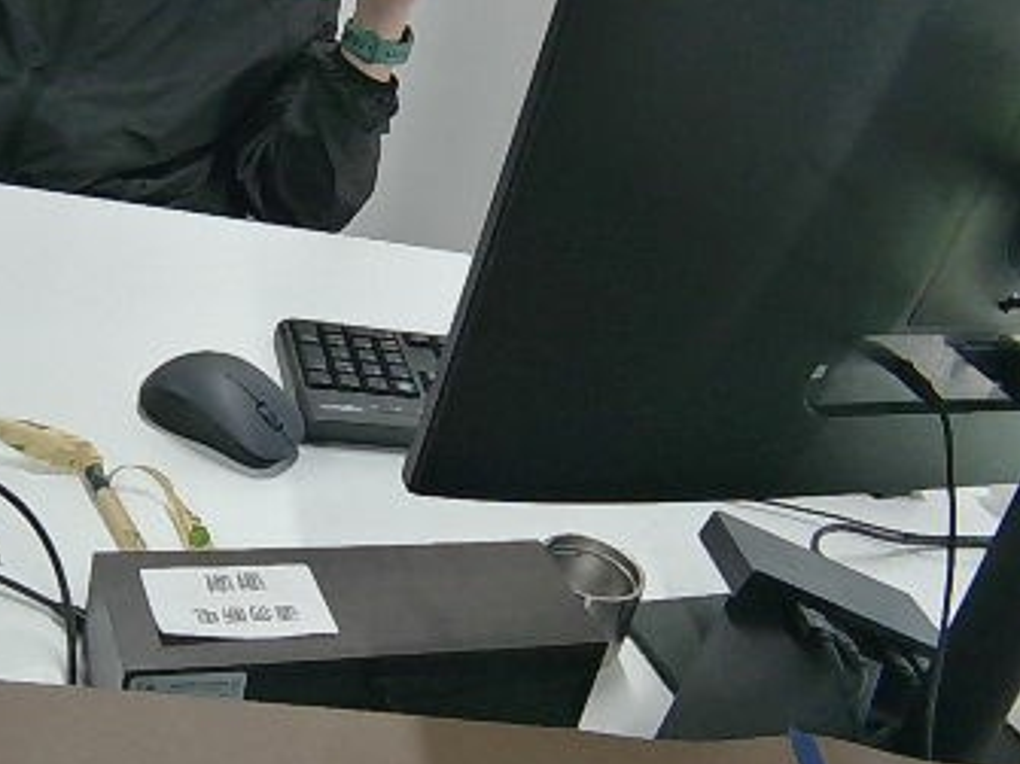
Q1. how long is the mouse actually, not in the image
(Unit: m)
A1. 0.101

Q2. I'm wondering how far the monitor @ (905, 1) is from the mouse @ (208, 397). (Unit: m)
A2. 0.458

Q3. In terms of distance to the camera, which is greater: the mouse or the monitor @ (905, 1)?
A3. mouse

